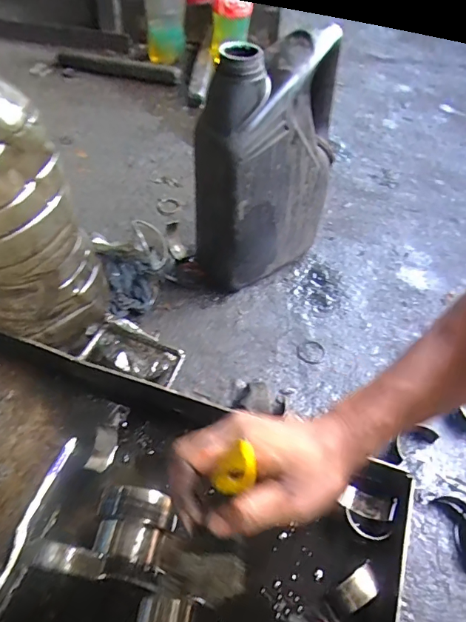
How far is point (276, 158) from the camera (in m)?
0.579
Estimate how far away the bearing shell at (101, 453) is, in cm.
52.1
